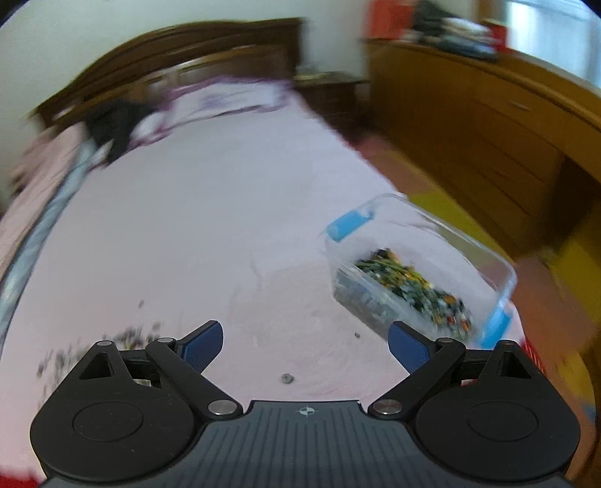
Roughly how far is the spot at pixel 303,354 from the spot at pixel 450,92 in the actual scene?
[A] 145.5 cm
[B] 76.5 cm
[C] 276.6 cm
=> [A] 145.5 cm
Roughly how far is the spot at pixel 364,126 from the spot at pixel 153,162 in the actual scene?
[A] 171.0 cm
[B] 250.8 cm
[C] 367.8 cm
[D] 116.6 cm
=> [A] 171.0 cm
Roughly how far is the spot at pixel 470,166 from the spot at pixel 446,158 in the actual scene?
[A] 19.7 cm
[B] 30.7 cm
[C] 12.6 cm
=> [A] 19.7 cm
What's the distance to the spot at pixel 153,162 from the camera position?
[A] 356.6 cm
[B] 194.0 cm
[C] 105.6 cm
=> [C] 105.6 cm
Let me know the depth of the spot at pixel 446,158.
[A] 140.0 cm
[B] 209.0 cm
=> [A] 140.0 cm
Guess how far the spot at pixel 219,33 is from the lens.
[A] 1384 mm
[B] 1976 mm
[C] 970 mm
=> [A] 1384 mm
